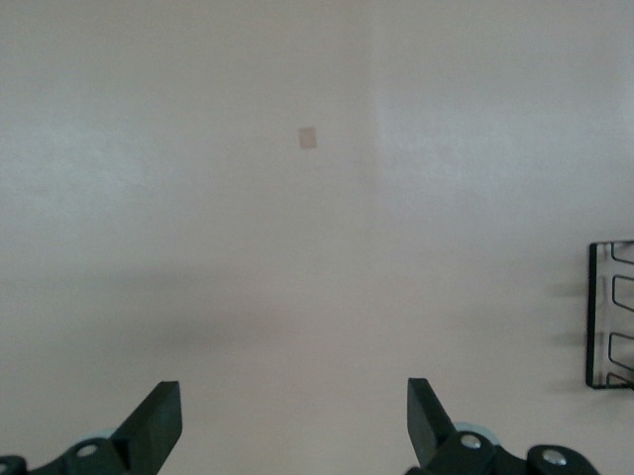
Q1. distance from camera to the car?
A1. I can't see the car here.

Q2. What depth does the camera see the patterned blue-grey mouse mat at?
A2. I can't spot any patterned blue-grey mouse mat.

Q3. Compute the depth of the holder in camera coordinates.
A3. 57.1 centimetres

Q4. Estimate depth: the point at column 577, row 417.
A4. 58.6 centimetres

